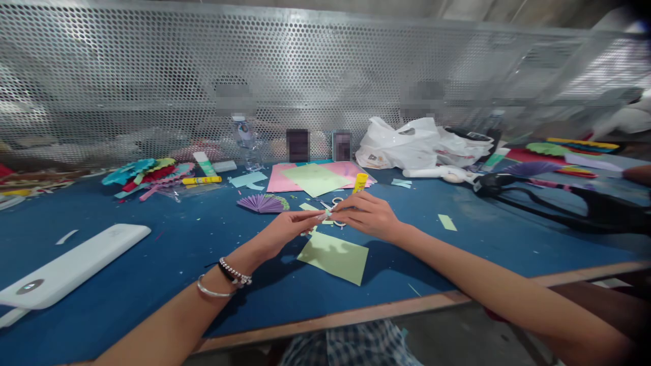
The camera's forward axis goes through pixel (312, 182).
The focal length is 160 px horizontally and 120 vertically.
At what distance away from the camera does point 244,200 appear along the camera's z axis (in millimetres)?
408

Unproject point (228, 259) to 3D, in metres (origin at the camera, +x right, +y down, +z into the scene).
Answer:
(-0.108, 0.131, 0.205)

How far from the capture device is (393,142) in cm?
47.2

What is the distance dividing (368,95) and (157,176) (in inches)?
46.88

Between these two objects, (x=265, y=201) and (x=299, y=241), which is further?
(x=265, y=201)

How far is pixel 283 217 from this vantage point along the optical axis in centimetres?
25.6

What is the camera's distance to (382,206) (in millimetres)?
231

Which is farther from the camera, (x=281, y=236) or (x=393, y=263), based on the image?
(x=393, y=263)

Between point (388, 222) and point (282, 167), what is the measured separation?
0.46m

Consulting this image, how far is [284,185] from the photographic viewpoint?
1.581 ft

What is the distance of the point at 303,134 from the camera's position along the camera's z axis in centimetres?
59.9

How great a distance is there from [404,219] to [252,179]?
0.45 metres

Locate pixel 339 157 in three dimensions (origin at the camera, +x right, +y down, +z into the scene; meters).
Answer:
(0.107, -0.130, 0.615)

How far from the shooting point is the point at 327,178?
514mm

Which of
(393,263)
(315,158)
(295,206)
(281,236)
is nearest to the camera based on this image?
(281,236)

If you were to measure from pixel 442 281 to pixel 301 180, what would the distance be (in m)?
0.41

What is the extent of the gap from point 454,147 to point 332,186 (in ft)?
1.48

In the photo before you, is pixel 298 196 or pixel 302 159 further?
pixel 302 159

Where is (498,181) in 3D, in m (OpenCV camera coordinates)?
(0.498, -0.005, 0.424)

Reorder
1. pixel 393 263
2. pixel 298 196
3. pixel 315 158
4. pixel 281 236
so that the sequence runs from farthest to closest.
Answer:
pixel 315 158, pixel 298 196, pixel 393 263, pixel 281 236

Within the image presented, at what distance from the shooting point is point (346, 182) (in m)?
0.49

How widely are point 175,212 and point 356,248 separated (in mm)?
423

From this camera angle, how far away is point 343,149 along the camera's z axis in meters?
0.62
